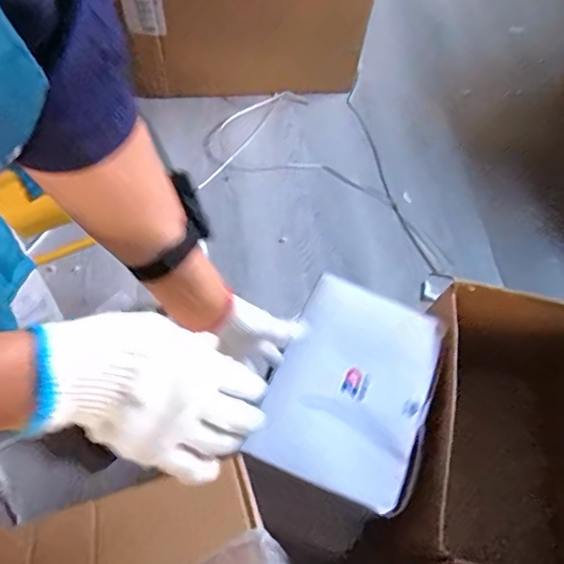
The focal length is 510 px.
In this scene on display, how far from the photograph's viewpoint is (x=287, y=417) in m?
0.611

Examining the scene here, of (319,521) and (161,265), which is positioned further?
(319,521)

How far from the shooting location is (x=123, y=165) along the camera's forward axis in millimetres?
361

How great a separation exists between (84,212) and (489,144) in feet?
4.641

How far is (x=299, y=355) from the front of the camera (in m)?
0.648

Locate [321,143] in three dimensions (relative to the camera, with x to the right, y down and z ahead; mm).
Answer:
(102, -359, 1316)

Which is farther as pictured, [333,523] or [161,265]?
[333,523]

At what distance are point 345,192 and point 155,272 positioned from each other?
2.848 ft

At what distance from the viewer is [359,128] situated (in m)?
1.356

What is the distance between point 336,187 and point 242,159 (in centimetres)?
24.2

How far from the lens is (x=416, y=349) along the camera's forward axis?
655 mm

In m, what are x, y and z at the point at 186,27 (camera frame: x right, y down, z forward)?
(-0.253, -0.671, 1.334)

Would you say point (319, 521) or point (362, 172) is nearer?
point (319, 521)

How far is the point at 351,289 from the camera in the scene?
0.698 meters

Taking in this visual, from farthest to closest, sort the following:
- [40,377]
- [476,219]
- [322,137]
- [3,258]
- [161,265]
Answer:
[322,137] > [476,219] > [3,258] > [161,265] > [40,377]

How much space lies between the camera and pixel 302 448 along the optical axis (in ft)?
1.956

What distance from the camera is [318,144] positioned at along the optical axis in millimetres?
1313

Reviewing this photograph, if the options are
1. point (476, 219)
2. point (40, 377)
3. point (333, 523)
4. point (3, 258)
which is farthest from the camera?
point (476, 219)

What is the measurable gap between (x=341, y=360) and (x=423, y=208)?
68.6 centimetres

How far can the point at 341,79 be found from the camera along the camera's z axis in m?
1.395

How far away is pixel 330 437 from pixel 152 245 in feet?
1.109

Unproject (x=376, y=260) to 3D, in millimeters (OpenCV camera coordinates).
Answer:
(217, -50, 1162)

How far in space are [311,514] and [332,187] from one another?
0.755 m
